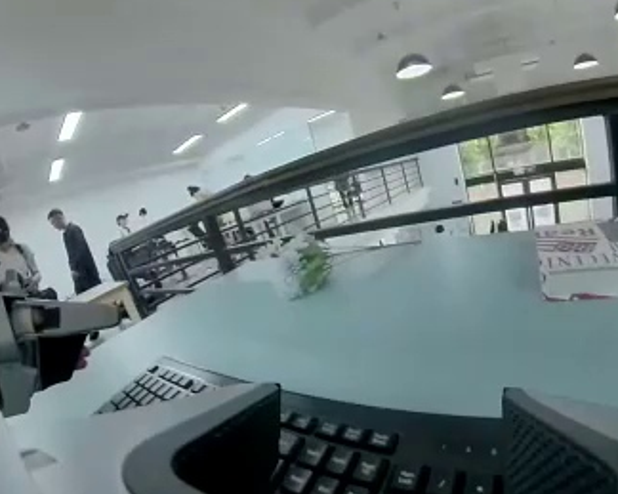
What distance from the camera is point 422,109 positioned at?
625.7 centimetres

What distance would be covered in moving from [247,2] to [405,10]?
7.929ft

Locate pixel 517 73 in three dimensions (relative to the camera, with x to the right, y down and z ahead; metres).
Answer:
(4.234, -3.864, 4.565)

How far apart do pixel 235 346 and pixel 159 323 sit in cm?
33.4

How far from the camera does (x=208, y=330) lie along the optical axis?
19.87 inches

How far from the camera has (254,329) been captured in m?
0.449

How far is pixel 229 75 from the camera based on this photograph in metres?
3.604

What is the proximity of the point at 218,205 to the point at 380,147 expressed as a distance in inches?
28.74

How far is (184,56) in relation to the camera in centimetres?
305.8

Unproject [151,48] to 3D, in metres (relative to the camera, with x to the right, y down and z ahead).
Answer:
(-1.806, -2.082, 2.755)

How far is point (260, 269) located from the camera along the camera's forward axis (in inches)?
32.01

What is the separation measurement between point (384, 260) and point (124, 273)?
2.306 meters

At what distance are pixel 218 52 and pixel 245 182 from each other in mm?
3332

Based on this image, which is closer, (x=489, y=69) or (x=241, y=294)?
(x=241, y=294)

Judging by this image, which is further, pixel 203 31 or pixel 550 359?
pixel 203 31

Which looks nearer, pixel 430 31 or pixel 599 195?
pixel 599 195

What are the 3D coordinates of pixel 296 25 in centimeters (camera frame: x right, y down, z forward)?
(-36.2, -336.5, 391.2)

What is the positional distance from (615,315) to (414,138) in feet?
1.829

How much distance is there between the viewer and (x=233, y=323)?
500mm

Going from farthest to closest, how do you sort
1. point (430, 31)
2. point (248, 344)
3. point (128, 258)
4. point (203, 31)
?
point (430, 31)
point (203, 31)
point (128, 258)
point (248, 344)

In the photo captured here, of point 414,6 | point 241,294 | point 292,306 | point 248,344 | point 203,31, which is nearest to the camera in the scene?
point 248,344

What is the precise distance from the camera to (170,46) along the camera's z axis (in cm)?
289.6

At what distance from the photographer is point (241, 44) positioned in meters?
3.496
